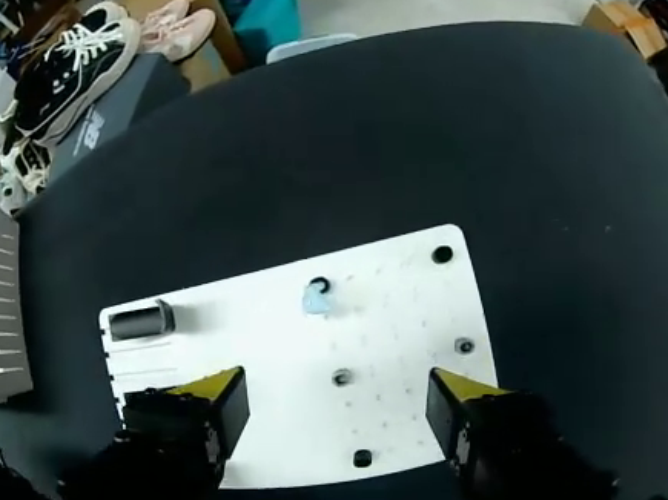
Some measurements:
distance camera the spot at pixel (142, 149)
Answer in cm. 25.9
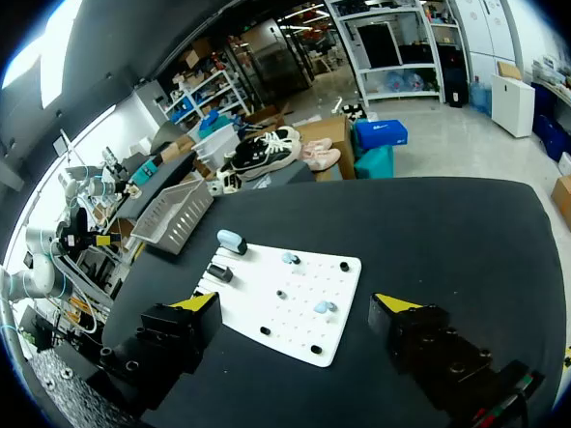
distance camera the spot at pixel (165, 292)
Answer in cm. 42.4
